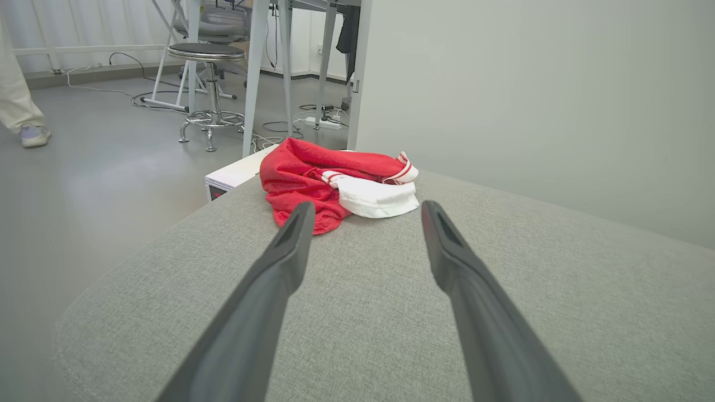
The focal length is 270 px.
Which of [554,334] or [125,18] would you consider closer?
[554,334]

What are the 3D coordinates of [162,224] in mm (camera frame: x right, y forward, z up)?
(-628, 871, -105)

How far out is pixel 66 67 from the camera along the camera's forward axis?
1.998m

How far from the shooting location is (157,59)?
2.542 meters

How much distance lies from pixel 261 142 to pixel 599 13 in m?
1.377

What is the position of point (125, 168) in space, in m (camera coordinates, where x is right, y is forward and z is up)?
(-0.986, 1.134, 0.098)

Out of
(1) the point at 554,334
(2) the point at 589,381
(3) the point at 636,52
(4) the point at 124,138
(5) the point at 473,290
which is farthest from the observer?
(4) the point at 124,138

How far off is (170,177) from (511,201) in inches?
48.06

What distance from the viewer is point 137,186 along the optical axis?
1032 millimetres

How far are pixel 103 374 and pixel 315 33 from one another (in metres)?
3.525

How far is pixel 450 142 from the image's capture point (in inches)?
28.76

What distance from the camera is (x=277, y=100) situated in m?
2.231

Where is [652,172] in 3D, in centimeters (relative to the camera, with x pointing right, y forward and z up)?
(64.5, 56.2, 4.1)

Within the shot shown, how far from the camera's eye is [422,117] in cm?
73.5

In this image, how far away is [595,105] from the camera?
0.560 metres

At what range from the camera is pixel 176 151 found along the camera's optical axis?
131.2cm

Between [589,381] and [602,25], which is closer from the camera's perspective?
[589,381]

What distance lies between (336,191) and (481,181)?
1.751 ft

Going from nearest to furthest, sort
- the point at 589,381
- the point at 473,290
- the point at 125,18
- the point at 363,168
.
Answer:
1. the point at 473,290
2. the point at 589,381
3. the point at 363,168
4. the point at 125,18

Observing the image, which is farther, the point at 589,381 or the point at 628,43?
the point at 628,43

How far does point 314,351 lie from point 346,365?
2.7 centimetres

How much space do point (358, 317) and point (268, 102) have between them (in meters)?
2.223

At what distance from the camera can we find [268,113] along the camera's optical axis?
194.5cm
